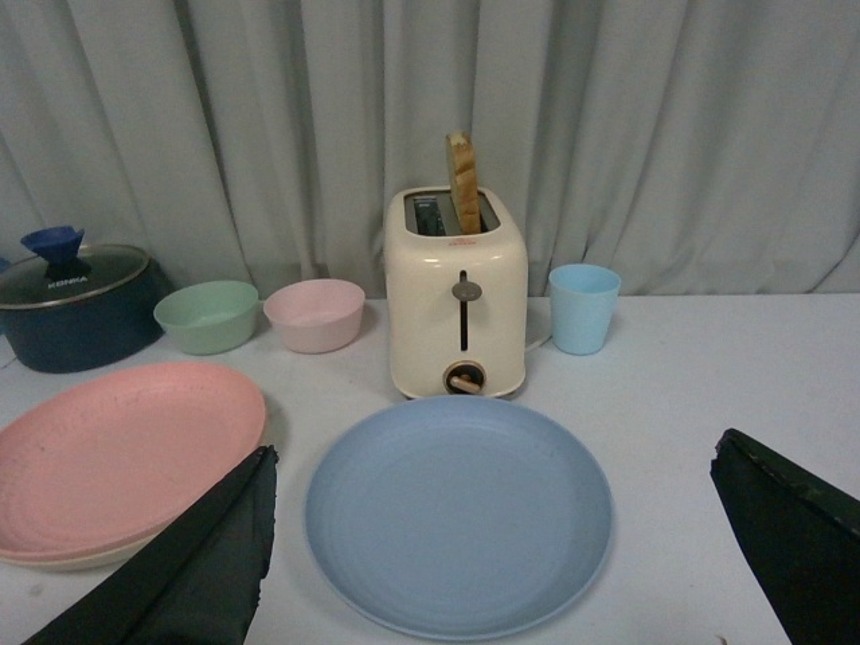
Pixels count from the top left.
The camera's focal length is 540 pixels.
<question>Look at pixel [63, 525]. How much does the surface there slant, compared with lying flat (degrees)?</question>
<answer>7</answer>
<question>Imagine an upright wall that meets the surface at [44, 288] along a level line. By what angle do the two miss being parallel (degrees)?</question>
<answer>85</answer>
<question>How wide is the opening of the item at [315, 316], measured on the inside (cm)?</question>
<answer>10.5</answer>
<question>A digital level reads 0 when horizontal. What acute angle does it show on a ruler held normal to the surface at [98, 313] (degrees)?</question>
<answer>2</answer>
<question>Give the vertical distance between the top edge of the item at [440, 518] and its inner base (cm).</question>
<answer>2.1</answer>
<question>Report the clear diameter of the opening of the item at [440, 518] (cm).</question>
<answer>21.2</answer>
